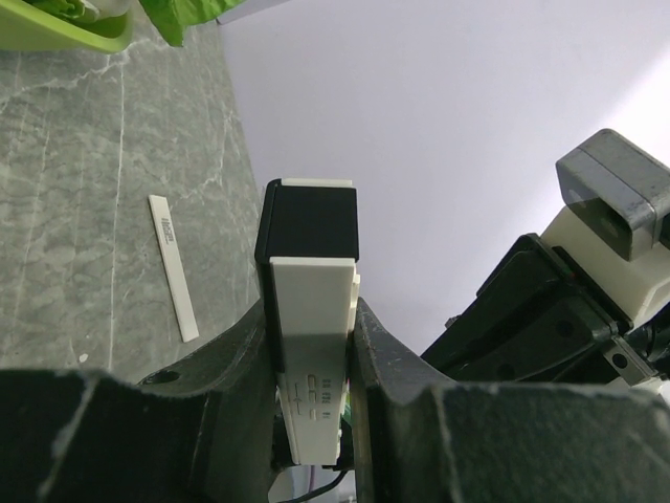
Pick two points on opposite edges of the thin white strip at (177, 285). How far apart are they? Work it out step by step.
Real span: about 15.1 cm
Edge pixels: (156, 196), (191, 339)
Span in the image = sqrt((191 - 156)^2 + (339 - 196)^2) = 147 px
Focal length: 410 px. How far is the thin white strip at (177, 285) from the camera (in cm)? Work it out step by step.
Depth = focal length * real span / span in the image = 410 * 15.1 / 147 = 42.1 cm
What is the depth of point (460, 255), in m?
0.77
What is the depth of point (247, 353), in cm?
9.0
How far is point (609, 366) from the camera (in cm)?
18.2
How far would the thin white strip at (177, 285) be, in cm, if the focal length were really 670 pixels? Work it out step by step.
Depth = focal length * real span / span in the image = 670 * 15.1 / 147 = 68.8 cm
